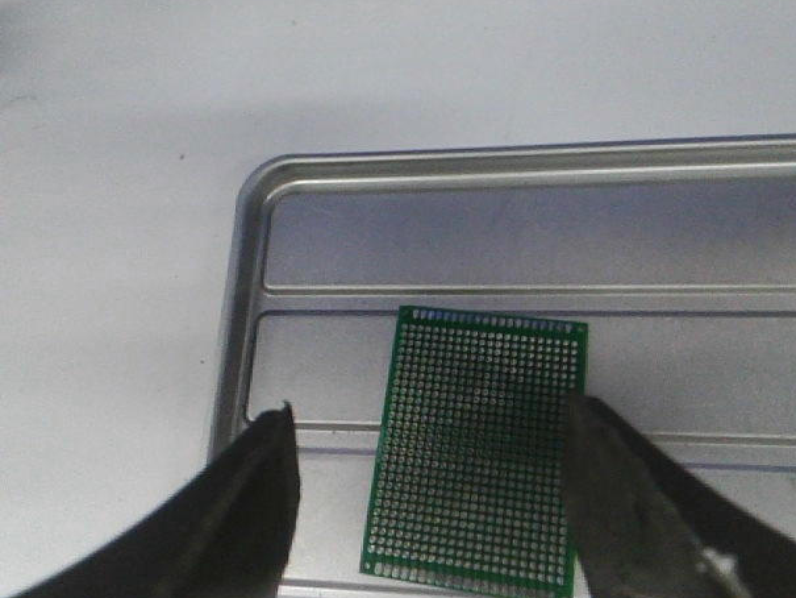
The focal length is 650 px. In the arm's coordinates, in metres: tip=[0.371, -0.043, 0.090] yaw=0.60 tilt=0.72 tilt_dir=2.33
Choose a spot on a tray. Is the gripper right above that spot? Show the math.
Tray: at (694, 250)
Spot straight below the gripper: (470, 476)
Gap right in the image ≈ 0.073 m
Gap up in the image ≈ 0.068 m
Image right, in the arm's axes = (cos(yaw), sin(yaw)) = (cos(0.60), sin(0.60)) = (0.825, 0.565)
Image up, in the arm's axes = (-sin(yaw), cos(yaw)) = (-0.565, 0.825)
Move = gap right · image right + gap up · image up = 0.073 · (0.825, 0.565) + 0.068 · (-0.565, 0.825) = (0.022, 0.097) m
Goal = tip + move = (0.371, -0.043) + (0.022, 0.097) = (0.393, 0.054) m
Distance to move = √(0.022² + 0.097²) = 0.099 m
Lined up (within 0.02 m)? 0.099 ≥ 0.02, so no
